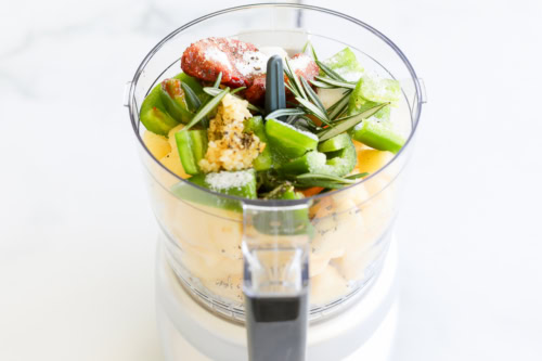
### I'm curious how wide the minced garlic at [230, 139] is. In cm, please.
I'd estimate 2.5 cm.

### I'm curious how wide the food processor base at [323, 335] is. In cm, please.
I'd estimate 11.8 cm.

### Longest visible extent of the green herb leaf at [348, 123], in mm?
35 mm end to end.

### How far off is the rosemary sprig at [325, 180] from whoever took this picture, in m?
Close to 0.476 m.

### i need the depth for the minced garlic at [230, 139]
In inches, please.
It's about 18.9 in away.

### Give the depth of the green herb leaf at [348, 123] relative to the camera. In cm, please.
Maybe 49.6 cm.

